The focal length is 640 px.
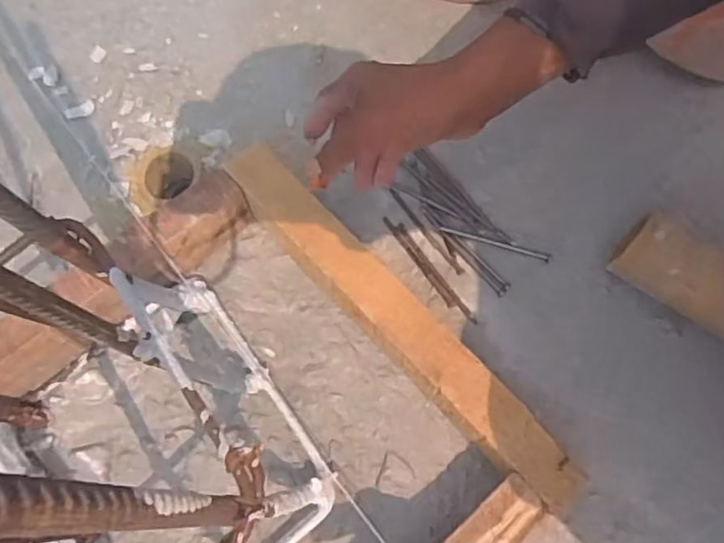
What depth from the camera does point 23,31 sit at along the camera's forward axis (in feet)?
2.20

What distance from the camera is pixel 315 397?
20.40 inches

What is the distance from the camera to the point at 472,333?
1.746ft

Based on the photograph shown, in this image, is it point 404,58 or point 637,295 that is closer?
point 637,295

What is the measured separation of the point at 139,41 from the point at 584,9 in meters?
0.47

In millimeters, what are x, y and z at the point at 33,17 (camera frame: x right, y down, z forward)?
(-348, -269, 678)

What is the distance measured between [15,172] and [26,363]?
0.646 ft

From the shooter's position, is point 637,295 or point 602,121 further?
point 602,121

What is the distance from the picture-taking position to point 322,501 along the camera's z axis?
474 mm

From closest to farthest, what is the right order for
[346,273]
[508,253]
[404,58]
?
[346,273] → [508,253] → [404,58]

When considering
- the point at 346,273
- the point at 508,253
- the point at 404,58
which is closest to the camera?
the point at 346,273

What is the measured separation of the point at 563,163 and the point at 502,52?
216 millimetres

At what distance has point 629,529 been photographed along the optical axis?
484 millimetres

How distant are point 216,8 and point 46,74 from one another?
0.602 feet

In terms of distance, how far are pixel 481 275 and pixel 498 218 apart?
57mm

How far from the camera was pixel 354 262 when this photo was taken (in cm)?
49.9

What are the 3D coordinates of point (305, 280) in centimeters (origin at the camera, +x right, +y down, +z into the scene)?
(-4.8, 0.8, 55.2)

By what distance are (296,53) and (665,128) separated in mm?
369

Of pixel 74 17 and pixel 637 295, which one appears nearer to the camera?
pixel 637 295

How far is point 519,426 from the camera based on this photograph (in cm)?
45.3

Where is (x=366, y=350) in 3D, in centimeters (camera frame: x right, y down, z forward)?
(0.4, 6.5, 53.4)

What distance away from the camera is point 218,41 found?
2.137ft

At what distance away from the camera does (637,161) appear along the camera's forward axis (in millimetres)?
575
